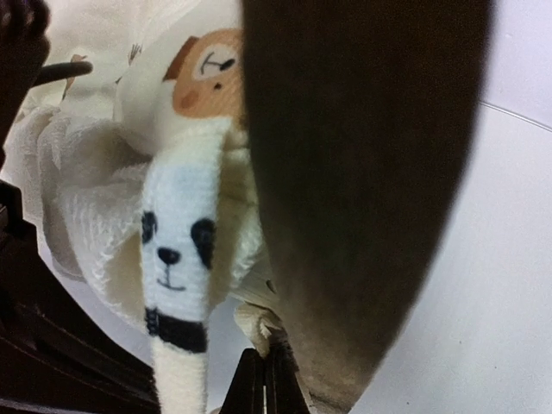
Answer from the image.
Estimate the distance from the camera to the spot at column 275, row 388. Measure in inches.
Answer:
2.7 in
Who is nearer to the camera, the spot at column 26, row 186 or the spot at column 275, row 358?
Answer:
The spot at column 275, row 358
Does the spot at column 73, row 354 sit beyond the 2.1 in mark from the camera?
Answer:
Yes
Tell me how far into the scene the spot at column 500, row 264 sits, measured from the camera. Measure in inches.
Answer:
6.2 in
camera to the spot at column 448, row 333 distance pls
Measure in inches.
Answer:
5.4 in
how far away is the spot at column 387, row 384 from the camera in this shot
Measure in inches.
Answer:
5.0 in
